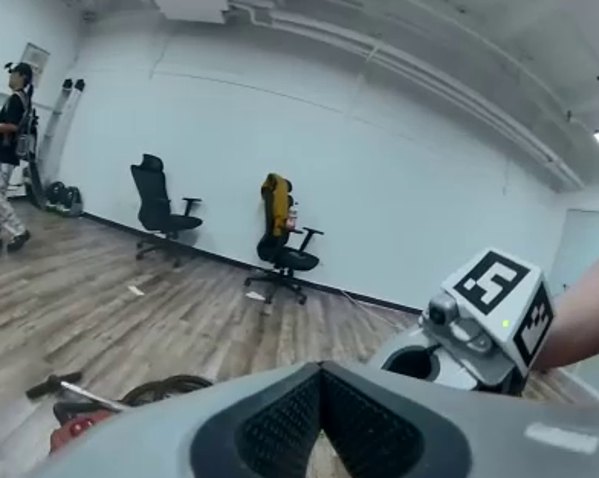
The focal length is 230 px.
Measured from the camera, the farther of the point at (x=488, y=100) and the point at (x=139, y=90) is the point at (x=139, y=90).
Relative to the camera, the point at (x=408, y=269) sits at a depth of 9.3 feet.
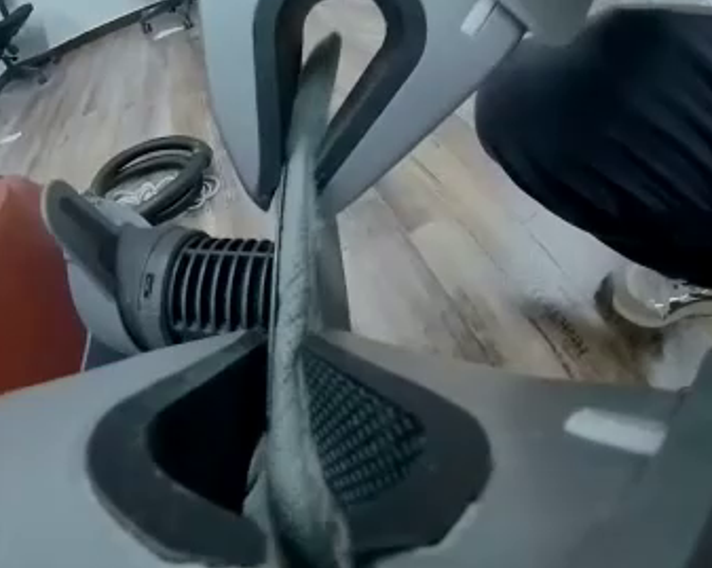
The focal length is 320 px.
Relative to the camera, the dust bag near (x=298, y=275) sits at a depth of 0.4 feet.
